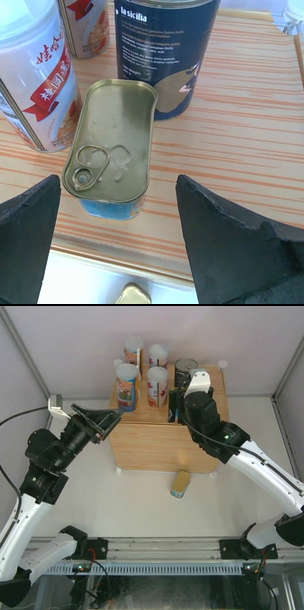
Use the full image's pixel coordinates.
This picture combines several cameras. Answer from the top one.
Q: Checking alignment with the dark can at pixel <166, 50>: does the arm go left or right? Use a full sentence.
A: For alignment with the dark can at pixel <166, 50>, the direction of travel is right.
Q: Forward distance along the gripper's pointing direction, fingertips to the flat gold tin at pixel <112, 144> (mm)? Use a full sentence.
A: For the fingertips to be even with the flat gold tin at pixel <112, 144>, the arm must advance 29 millimeters.
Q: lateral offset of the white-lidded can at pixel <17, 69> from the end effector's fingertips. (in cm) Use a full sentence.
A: To be in line with the white-lidded can at pixel <17, 69>, the fingertips should slide 5.6 centimeters left.
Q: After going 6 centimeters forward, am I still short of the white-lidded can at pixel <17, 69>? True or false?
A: False
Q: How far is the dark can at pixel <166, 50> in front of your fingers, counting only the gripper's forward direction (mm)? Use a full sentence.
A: The approach-axis offset between the TCP and the dark can at pixel <166, 50> is 77 millimeters.
